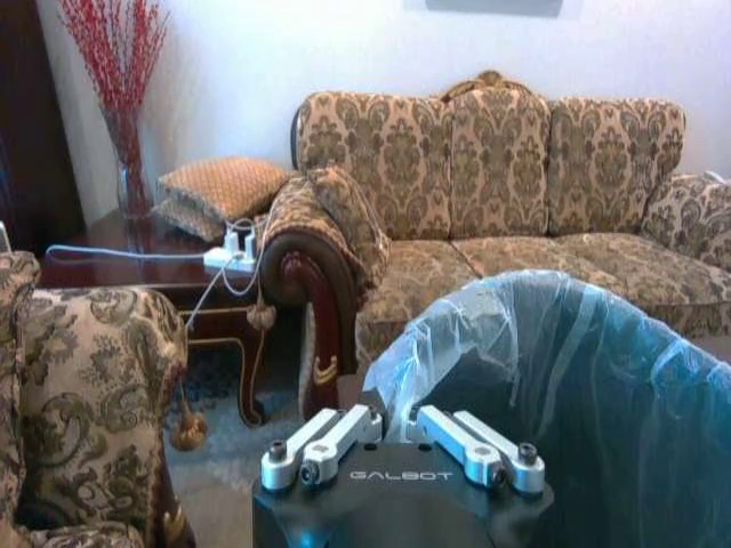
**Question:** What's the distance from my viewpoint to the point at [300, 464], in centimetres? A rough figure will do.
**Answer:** 14 cm.

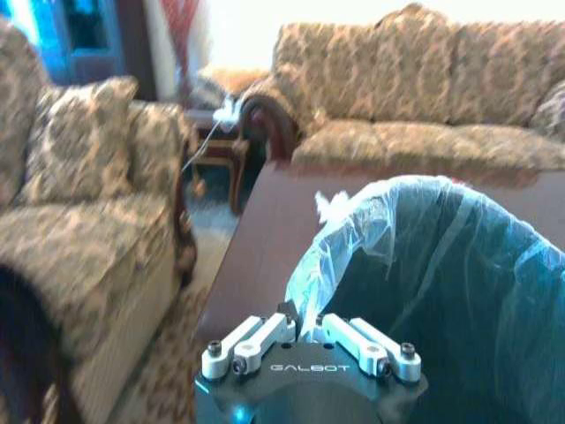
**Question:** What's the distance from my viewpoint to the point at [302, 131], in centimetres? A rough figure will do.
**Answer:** 169 cm.

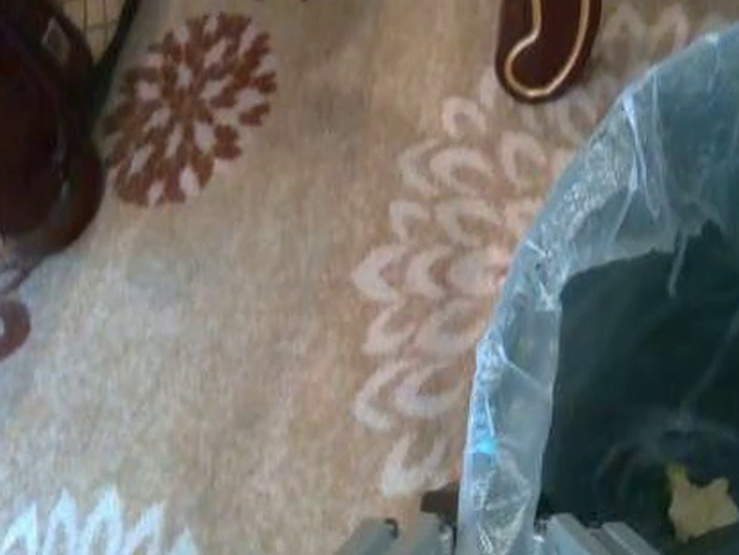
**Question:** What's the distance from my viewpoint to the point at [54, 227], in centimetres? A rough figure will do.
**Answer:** 61 cm.

